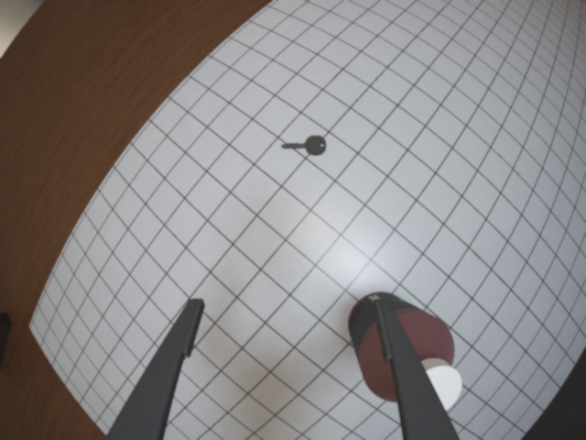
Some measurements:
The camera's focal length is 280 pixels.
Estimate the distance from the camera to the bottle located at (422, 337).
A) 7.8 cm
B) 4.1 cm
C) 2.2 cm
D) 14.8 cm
D) 14.8 cm
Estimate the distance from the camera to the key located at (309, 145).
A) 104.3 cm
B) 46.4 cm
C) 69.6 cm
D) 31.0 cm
D) 31.0 cm
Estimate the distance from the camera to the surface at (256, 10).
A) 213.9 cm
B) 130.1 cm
B) 130.1 cm
